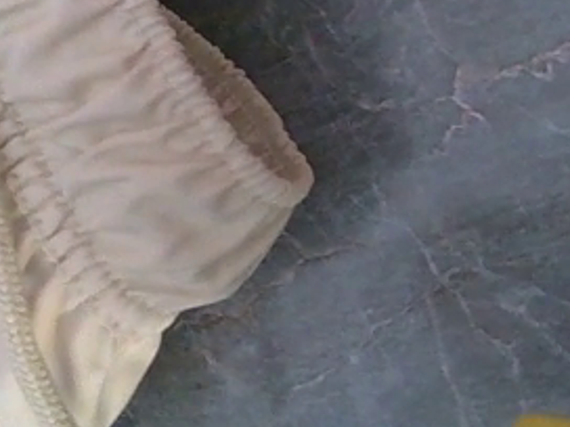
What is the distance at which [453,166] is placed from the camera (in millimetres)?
147

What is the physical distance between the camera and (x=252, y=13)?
0.16m

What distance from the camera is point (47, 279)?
0.463 ft

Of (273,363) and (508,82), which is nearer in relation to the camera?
(508,82)

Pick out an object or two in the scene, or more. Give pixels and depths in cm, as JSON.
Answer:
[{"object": "waistband", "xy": [76, 72], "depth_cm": 13.0}]

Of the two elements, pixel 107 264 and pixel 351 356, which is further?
pixel 351 356

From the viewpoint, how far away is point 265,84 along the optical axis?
16.2 centimetres

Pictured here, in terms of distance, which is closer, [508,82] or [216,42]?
[508,82]

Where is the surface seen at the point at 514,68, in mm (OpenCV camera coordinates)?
(39, -25, 140)

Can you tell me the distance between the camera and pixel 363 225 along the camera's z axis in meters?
0.16

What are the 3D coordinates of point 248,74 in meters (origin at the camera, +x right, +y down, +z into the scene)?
(-0.008, -0.028, 0.164)

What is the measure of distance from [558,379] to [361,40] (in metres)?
0.07

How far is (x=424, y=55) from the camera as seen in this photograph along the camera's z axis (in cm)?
14.7

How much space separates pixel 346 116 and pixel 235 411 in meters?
0.07

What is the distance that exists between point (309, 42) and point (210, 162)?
0.04 metres

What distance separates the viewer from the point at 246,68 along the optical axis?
164 millimetres

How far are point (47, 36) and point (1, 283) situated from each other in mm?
43

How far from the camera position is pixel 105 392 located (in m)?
0.15
